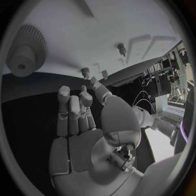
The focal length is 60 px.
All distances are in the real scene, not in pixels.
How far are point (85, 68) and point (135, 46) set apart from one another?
0.415ft

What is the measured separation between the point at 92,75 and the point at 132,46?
15.4cm

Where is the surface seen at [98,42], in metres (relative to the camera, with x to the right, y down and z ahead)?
(0.003, -0.071, 0.071)

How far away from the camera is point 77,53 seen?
0.078 m

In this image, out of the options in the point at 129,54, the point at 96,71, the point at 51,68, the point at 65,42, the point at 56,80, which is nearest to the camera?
the point at 65,42

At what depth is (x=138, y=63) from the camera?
210 mm

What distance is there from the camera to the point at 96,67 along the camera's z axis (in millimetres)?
152

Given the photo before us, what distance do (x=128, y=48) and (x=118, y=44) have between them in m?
0.035

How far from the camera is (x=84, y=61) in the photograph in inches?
4.24

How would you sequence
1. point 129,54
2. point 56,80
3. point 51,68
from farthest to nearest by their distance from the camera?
1. point 56,80
2. point 129,54
3. point 51,68

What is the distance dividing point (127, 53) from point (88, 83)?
0.235 meters

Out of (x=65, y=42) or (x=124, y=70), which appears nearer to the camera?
(x=65, y=42)

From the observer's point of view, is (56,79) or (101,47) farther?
(56,79)

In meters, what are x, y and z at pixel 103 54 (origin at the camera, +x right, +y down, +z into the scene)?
(0.015, -0.076, 0.106)

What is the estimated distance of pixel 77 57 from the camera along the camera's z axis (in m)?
0.089

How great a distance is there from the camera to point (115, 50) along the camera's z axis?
100mm

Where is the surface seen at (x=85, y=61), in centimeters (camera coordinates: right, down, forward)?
(-2.3, -6.4, 11.2)

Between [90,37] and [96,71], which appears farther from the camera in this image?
[96,71]

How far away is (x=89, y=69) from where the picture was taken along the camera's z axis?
0.497ft

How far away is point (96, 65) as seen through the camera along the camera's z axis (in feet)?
0.460

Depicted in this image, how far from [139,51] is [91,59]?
0.126m

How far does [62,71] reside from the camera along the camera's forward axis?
10.9 centimetres
